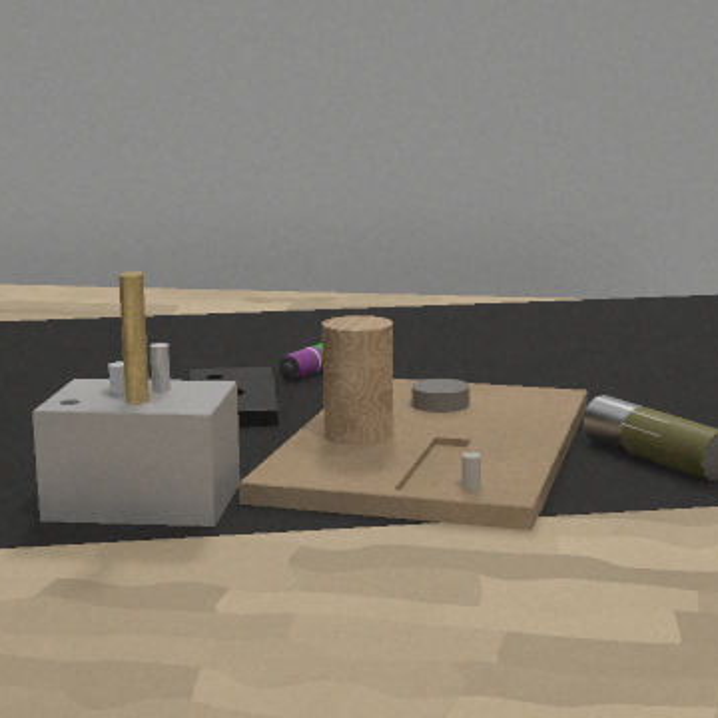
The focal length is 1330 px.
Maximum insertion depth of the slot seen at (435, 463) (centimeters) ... 0.3
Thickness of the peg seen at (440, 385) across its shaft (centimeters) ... 2.7
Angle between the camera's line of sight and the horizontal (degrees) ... 14
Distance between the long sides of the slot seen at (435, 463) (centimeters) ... 1.6
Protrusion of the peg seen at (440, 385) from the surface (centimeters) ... 0.9
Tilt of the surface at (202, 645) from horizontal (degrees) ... 0
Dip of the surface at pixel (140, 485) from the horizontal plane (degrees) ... 90
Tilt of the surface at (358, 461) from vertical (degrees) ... 90
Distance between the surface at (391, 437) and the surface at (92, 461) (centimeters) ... 13.8
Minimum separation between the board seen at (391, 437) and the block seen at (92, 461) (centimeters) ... 0.4
